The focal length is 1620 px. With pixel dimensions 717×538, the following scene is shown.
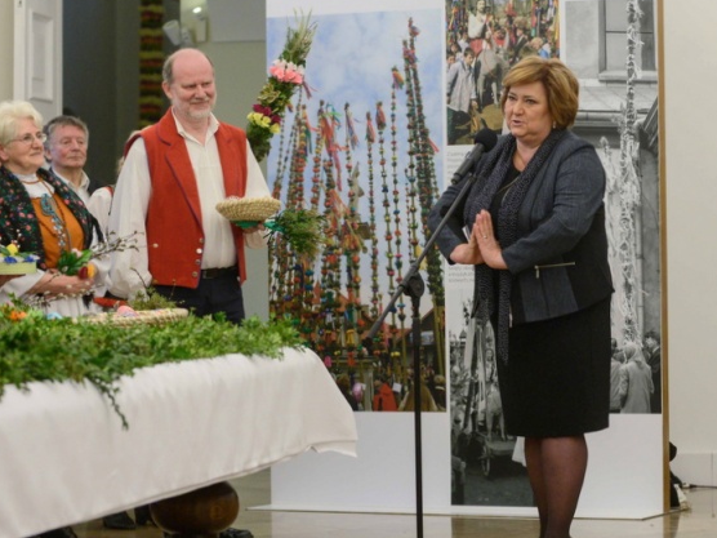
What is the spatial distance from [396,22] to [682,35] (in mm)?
1911

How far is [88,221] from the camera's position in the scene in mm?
5755

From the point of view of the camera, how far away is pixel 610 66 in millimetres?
6526

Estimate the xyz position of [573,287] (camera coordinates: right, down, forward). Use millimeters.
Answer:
(670, 56, 5021)

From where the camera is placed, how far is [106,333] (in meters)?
3.36

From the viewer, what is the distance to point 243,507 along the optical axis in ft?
23.2

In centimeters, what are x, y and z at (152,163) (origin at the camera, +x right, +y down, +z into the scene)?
(-75, -38, 593)

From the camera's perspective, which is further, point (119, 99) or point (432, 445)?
point (119, 99)

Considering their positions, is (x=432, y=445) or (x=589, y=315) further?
(x=432, y=445)

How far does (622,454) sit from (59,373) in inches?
156

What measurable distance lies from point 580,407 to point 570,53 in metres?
2.03

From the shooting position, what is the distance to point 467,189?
5.19 meters

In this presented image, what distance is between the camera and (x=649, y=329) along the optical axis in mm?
6470

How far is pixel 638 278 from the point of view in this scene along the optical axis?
6475 mm

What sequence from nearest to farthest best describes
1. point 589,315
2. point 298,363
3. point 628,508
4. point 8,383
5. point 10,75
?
point 8,383 → point 298,363 → point 589,315 → point 628,508 → point 10,75

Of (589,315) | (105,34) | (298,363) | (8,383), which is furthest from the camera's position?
(105,34)

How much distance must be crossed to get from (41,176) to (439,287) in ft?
5.68

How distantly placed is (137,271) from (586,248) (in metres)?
1.65

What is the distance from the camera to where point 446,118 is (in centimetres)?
667

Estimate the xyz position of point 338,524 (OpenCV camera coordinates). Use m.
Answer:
(-0.08, 1.02, 6.46)

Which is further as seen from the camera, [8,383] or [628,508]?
[628,508]

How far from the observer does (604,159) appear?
6.54 metres

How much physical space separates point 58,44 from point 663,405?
4070 millimetres
